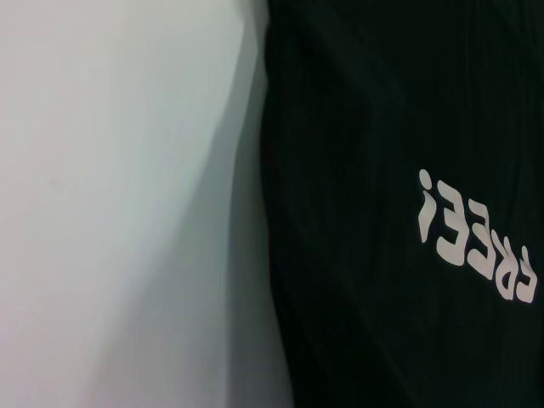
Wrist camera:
Operator: Estimate how far from the lens pixel (24, 31) is. Give it in cm. Format: JSON
Robot: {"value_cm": 16.2}
Operator: What's the as-the-crow-flies distance from pixel (380, 78) to pixel (237, 195)? Give it in cm. Format: JSON
Robot: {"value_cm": 12.3}
Operator: Quick one: pixel (19, 164) or pixel (303, 350), which is farther out from the camera? Format: JSON
Robot: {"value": "pixel (303, 350)"}
Operator: What's the camera's distance to pixel (76, 25)? Give it in cm. Format: JSON
Robot: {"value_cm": 17.6}
Operator: Tell me how far into the scene pixel (380, 78) sits, measured from the camera. Give it in cm. Format: JSON
Robot: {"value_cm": 28.5}
Operator: the depth at pixel (323, 16)? Give it in cm. Format: JSON
Robot: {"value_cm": 25.3}
